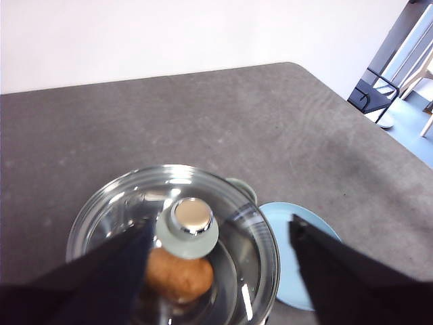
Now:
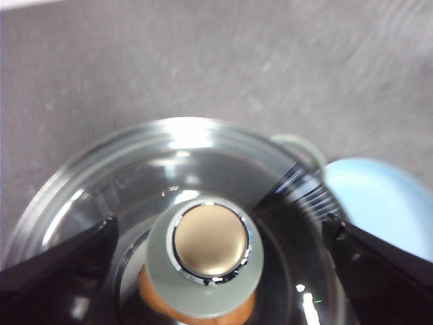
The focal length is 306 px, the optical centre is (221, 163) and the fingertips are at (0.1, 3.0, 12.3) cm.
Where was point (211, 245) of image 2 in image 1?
[193, 216]
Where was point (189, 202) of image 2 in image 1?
[181, 199]
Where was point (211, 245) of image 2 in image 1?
[193, 216]
